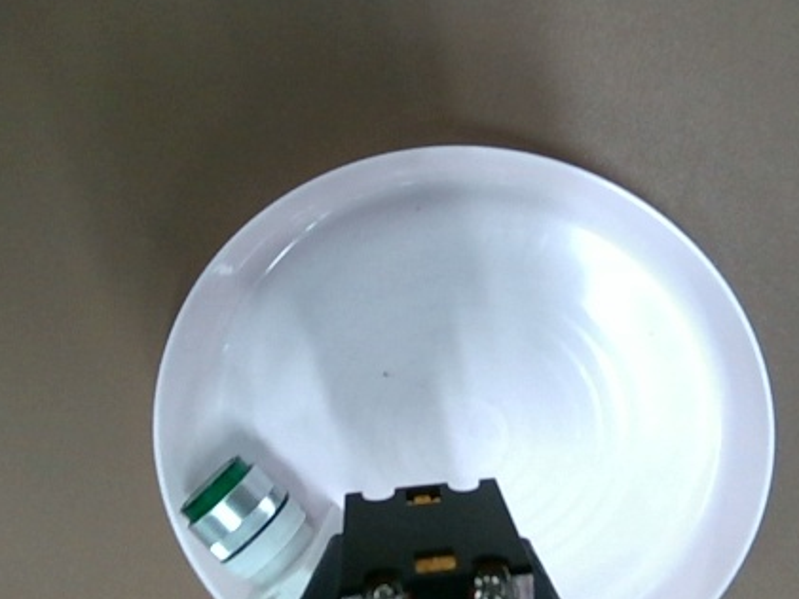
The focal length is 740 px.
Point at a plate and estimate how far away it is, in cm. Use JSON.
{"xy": [454, 313], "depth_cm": 22.4}
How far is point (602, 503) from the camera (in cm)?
23.8
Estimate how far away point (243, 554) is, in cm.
21.6
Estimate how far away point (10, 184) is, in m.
0.220
